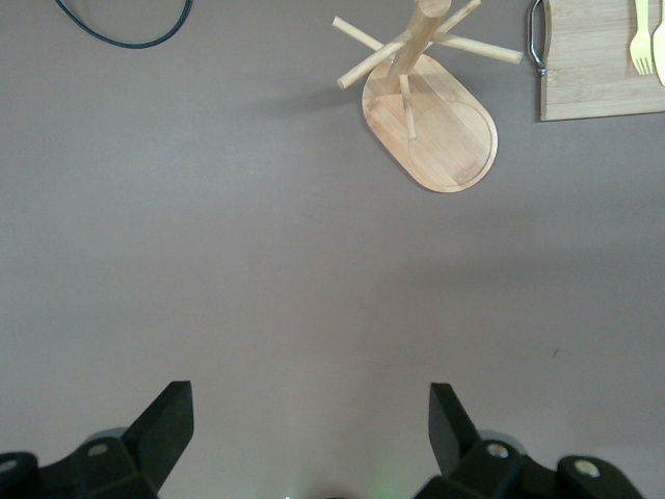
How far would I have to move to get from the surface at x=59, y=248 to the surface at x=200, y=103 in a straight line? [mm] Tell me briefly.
The surface at x=59, y=248 and the surface at x=200, y=103 are 325 millimetres apart.
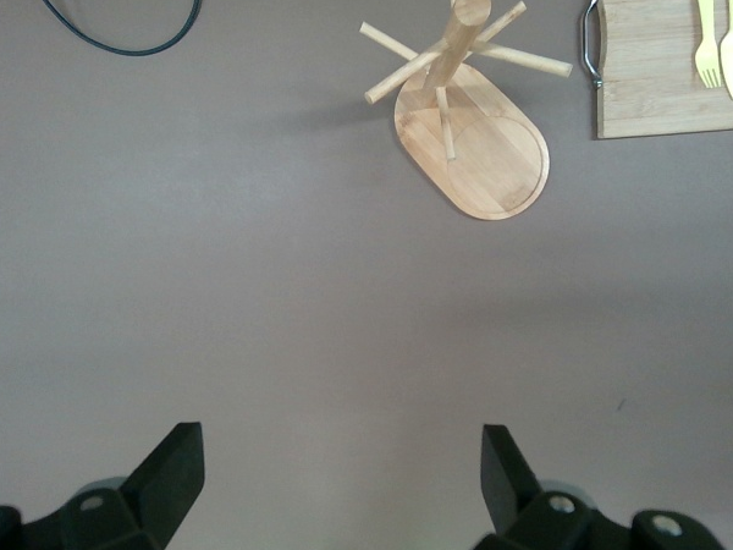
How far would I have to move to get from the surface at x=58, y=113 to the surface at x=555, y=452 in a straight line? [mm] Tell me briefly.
The surface at x=58, y=113 and the surface at x=555, y=452 are 808 millimetres apart.
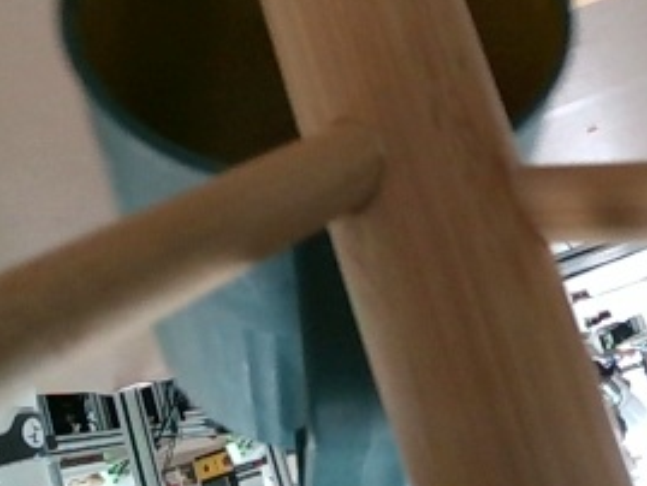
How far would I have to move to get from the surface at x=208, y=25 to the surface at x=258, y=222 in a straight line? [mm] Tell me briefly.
The surface at x=208, y=25 and the surface at x=258, y=222 are 80 millimetres apart.
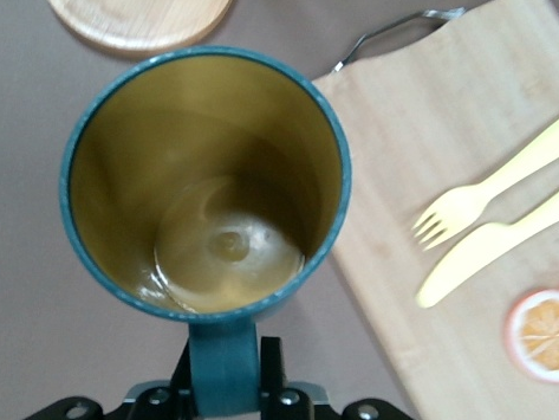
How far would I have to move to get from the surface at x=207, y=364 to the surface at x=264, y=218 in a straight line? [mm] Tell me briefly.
The surface at x=207, y=364 and the surface at x=264, y=218 are 80 millimetres apart.
